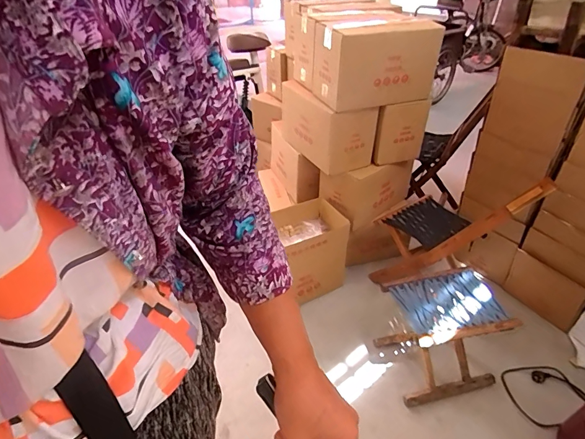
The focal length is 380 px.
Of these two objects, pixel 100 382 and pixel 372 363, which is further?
pixel 372 363

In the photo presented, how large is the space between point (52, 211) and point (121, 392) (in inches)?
7.35

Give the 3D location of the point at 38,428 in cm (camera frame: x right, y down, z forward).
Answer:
(-19.2, 15.8, 28.9)

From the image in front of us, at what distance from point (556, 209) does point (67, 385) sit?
1491 millimetres

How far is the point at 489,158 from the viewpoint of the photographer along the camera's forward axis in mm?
1537

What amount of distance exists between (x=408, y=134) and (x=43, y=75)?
140.9 centimetres

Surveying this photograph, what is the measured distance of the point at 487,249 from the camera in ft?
5.301

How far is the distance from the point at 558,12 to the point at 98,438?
1477mm

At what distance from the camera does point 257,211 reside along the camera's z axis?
0.391m

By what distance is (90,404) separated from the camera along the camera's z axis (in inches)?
12.18

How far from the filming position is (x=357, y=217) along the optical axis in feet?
5.063

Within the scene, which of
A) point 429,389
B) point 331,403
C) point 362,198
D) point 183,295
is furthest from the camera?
point 362,198

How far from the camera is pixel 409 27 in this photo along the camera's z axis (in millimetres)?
1221

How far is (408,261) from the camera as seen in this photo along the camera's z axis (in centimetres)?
145.5

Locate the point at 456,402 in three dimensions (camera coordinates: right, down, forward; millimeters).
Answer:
(514, 573, 1201)

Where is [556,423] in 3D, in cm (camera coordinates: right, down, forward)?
(79.6, 61.4, 115.5)

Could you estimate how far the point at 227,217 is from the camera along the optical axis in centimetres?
38.2

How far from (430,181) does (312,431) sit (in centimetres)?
186.6

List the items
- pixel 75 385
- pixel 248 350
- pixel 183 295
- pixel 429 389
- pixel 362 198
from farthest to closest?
pixel 362 198 > pixel 248 350 > pixel 429 389 > pixel 183 295 > pixel 75 385

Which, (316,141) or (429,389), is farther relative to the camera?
(316,141)

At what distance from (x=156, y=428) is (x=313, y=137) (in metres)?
1.119

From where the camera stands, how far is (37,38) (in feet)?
0.497
